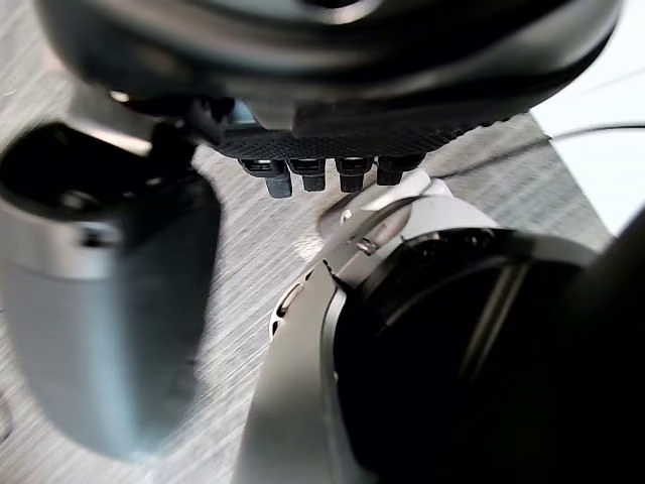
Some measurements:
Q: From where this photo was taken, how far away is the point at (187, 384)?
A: 12.5 cm
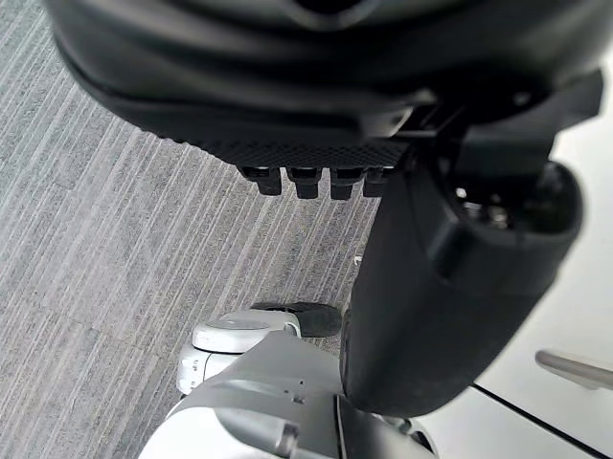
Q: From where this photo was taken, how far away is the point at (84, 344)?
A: 57.0 cm
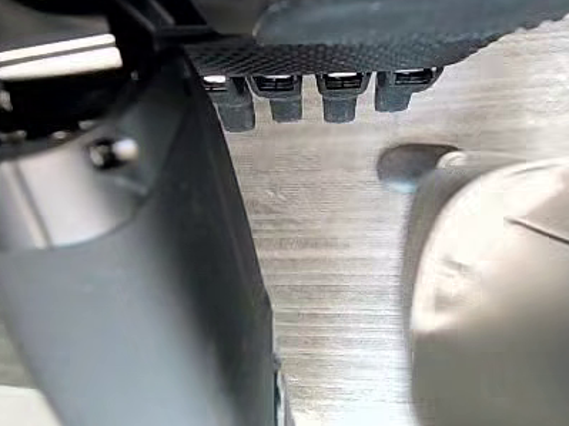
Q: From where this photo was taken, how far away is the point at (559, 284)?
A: 17.8 cm
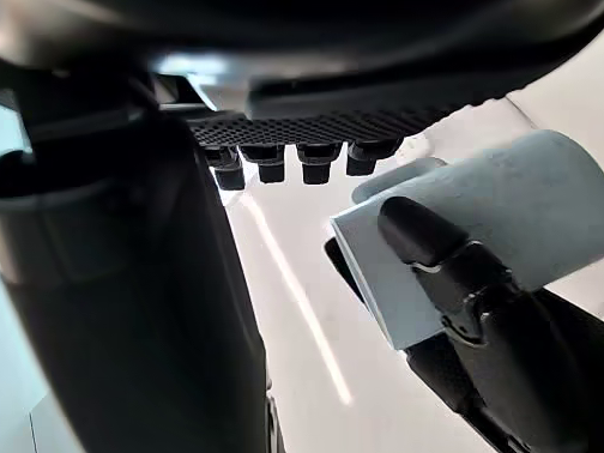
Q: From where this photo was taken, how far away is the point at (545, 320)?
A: 12.1 cm
